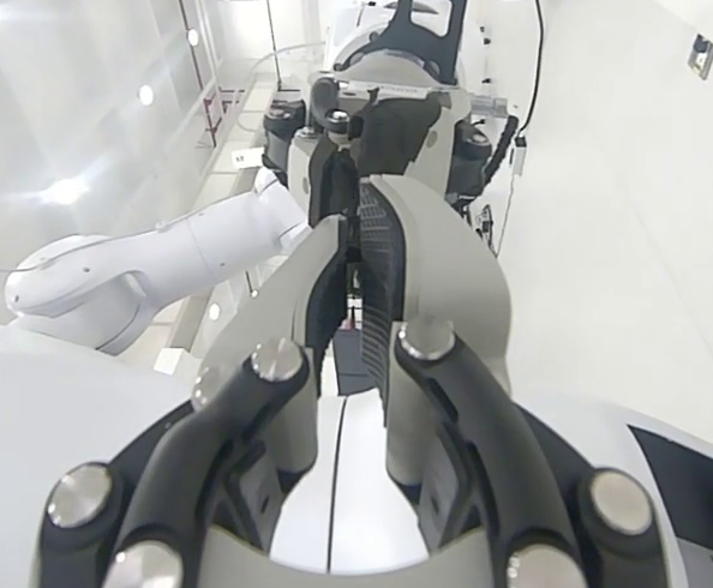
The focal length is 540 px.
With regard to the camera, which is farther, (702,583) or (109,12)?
(109,12)

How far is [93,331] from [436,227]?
0.51 metres

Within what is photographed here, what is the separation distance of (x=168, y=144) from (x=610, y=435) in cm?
761.6

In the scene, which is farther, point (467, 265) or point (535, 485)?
point (467, 265)

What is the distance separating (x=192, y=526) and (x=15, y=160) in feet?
20.95

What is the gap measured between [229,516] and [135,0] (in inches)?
306.79

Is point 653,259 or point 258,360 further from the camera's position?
point 653,259

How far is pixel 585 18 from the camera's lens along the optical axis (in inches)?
89.89

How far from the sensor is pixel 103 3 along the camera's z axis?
584.3 cm

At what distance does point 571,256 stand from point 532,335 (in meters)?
0.85

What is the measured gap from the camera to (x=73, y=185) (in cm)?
594.6

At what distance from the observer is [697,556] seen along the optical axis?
57.6cm

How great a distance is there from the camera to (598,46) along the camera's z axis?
218.1 centimetres

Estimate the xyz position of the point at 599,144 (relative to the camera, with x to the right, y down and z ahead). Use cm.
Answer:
(104.0, -65.4, 220.8)

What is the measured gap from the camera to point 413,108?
15.0 cm

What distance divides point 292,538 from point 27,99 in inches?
248.00

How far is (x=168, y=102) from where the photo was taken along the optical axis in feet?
23.45

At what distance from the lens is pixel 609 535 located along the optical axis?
7.2 centimetres

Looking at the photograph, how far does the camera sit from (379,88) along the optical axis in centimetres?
21.5

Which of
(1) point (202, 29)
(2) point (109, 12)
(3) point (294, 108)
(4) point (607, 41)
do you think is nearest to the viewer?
(3) point (294, 108)

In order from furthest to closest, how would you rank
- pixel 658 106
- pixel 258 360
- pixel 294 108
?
pixel 658 106 → pixel 294 108 → pixel 258 360

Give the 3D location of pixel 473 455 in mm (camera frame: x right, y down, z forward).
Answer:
(16, 21, 78)

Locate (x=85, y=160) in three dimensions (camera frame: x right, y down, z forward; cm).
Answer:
(-316.2, -160.2, 602.3)
